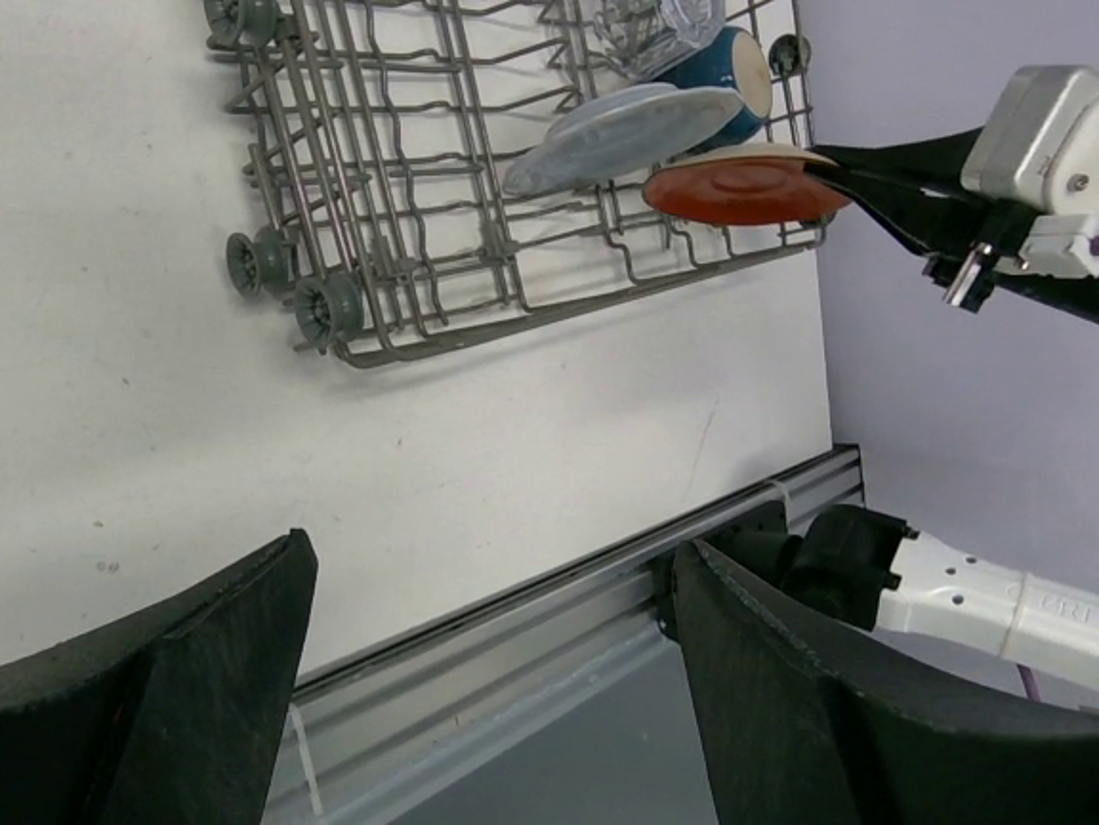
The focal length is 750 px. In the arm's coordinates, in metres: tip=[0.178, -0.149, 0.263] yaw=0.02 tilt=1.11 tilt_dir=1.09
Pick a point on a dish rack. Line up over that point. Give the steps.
Dish rack: pixel (392, 109)
Going straight down, the gripper lands at: (121, 507)
Gap right in the image ≈ 0.129 m
Gap up in the image ≈ 0.220 m
Image right, in the arm's axes = (cos(yaw), sin(yaw)) = (cos(0.02), sin(0.02)) = (1.000, 0.020)
Image up, in the arm's axes = (-sin(yaw), cos(yaw)) = (-0.020, 1.000)
Move = gap right × image right + gap up × image up = 0.129 × (1.000, 0.020) + 0.220 × (-0.020, 1.000) = (0.125, 0.223) m
Goal = tip + move = (0.178, -0.149) + (0.125, 0.223) = (0.303, 0.074) m
Distance to move = √(0.125² + 0.223²) = 0.256 m
Lined up before moving (within 0.02 m)? 0.256 ≥ 0.02, so no
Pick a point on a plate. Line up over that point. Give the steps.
Plate: pixel (636, 134)
Going straight down, the gripper lands at: (121, 507)
Gap right in the image ≈ 0.234 m
Gap up in the image ≈ 0.210 m
Image right, in the arm's axes = (cos(yaw), sin(yaw)) = (cos(0.02), sin(0.02)) = (1.000, 0.020)
Image up, in the arm's axes = (-sin(yaw), cos(yaw)) = (-0.020, 1.000)
Move = gap right × image right + gap up × image up = 0.234 × (1.000, 0.020) + 0.210 × (-0.020, 1.000) = (0.230, 0.215) m
Goal = tip + move = (0.178, -0.149) + (0.230, 0.215) = (0.408, 0.066) m
Distance to move = √(0.230² + 0.215²) = 0.315 m
Lined up before moving (within 0.02 m)? 0.315 ≥ 0.02, so no
